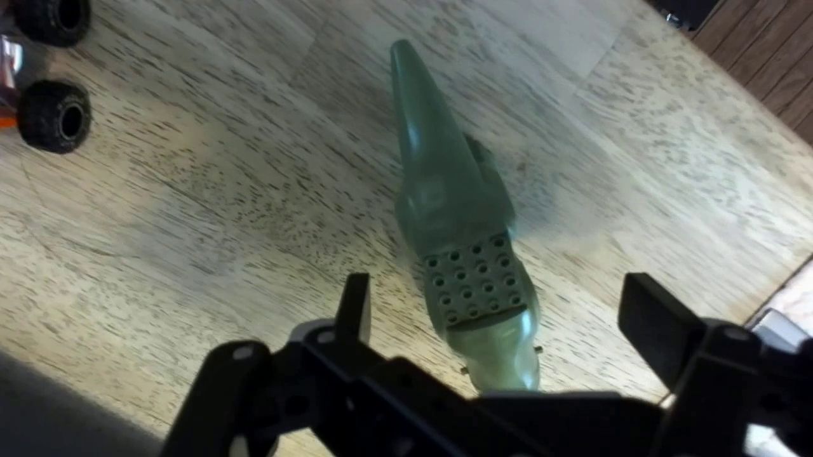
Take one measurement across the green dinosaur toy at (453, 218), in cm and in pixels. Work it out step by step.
Real size ≈ 4.0 cm
Edge pixels: (402, 236), (511, 200)
Size in the image = √((511 - 402)² + (236 - 200)²) = 115 px
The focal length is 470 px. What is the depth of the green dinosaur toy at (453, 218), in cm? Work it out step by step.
Distance from the camera = focal length · real size / size in the image = 470 · 4.0 / 115 = 16.3 cm
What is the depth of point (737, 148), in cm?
19.9
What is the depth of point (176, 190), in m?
0.206
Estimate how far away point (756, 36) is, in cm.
79.6
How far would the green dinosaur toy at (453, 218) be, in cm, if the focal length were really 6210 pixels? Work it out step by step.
Distance from the camera = focal length · real size / size in the image = 6210 · 4.0 / 115 = 216.0 cm
